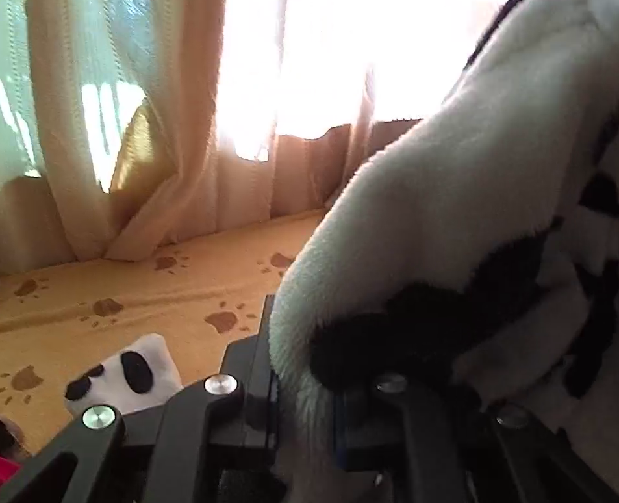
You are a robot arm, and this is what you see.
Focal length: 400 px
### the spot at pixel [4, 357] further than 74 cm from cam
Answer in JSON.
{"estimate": false}

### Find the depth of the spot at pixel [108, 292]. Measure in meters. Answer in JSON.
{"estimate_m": 0.518}

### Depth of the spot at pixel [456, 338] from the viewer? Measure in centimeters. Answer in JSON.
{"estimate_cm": 8.7}

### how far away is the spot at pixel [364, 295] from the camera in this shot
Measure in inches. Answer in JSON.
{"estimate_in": 3.3}

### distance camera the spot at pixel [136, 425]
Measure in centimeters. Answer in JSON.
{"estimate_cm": 7.2}

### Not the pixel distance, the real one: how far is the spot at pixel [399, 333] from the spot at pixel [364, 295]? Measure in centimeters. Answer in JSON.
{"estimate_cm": 1.2}

